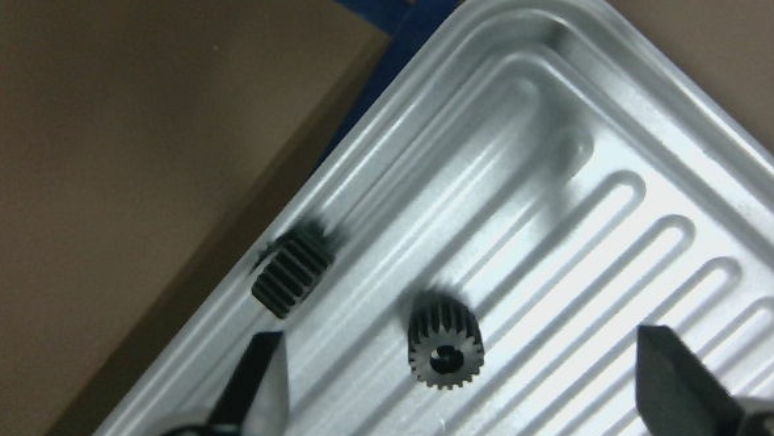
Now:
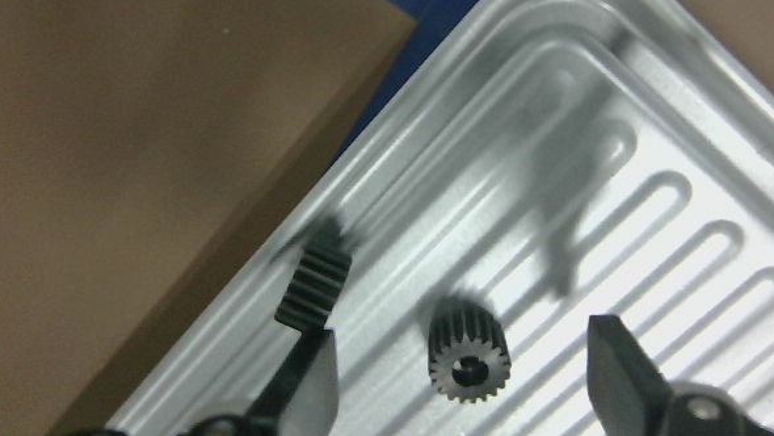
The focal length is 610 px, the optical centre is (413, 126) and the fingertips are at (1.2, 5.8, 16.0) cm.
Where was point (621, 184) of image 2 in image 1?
[581, 183]
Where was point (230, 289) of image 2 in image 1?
[221, 289]
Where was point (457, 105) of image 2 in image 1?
[430, 113]
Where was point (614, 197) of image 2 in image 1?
[575, 196]
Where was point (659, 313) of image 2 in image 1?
[619, 302]
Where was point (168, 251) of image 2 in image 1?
[161, 255]
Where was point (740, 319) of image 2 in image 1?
[694, 307]
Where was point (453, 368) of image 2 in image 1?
[431, 357]
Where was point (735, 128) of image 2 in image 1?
[683, 130]
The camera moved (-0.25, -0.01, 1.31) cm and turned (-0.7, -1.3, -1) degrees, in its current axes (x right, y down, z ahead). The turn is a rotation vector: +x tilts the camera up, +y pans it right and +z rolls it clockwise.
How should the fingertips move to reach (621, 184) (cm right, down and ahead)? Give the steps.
Match in image 1: (581, 183)
Lens distortion: small
Corrected for the turn = (581, 183) rotated by (0.7, 1.3, 1) degrees = (595, 179)
Shift in x = 595 - 621 = -26 px
Pixels from centre = 595 - 413 = 182 px
Depth = (focal length * move right - pixels from centre * move ahead) / shift = (610 * (-0.25) - 182 * 1.31) / (-26) = (-152.5 - 238.42) / (-26) = -390.92 / (-26) = 15.0 cm
Right of the camera = (x - centre x) * depth / focal length = (621 - 413) * 15.0 / 610 = 5.1 cm
Down from the camera = (y - centre y) * depth / focal length = (184 - 126) * 15.0 / 610 = 1.4 cm
Offset = (right, down, depth) - fingertips = (5.1, 1.4, 15.0) - (1.2, 5.8, 16.0) = (3.9, -4.4, -1.0) cm
Between the fingers? no
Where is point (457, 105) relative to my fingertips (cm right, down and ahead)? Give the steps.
Match in image 1: (430, 113)
Lens distortion: small, but there's too little parallax to triangulate reliably
Estimated depth: about 15.1 cm
Right of the camera = (x - centre x) * depth / focal length = (457 - 413) * 15.1 / 610 = 1.1 cm
Down from the camera = (y - centre y) * depth / focal length = (105 - 126) * 15.1 / 610 = -0.5 cm
Offset = (right, down, depth) - fingertips = (1.1, -0.5, 15.1) - (1.2, 5.8, 16.0) = (-0.1, -6.3, -0.9) cm
Between the fingers? no
